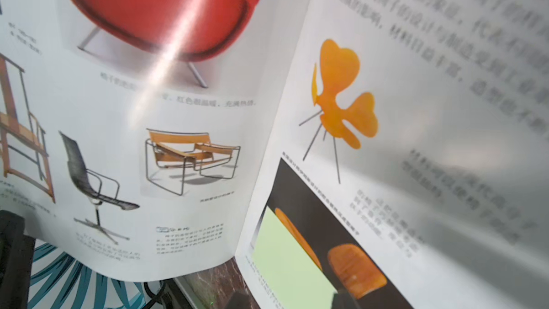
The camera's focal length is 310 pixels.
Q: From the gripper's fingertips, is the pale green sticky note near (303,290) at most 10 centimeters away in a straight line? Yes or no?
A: yes
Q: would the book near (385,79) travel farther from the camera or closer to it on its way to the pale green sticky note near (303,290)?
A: farther
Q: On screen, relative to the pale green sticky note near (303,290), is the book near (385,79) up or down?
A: up
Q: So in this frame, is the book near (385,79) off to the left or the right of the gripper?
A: right
